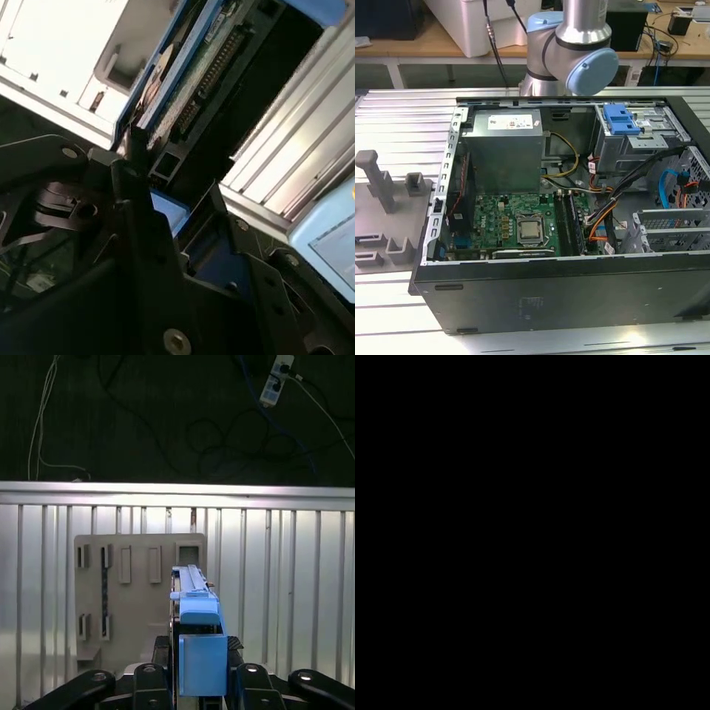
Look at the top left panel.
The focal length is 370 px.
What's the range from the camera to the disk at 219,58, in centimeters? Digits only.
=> 12.4
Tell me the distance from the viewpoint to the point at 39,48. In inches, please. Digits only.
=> 16.4
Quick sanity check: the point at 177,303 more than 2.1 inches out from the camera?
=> Yes
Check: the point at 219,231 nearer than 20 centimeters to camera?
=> Yes
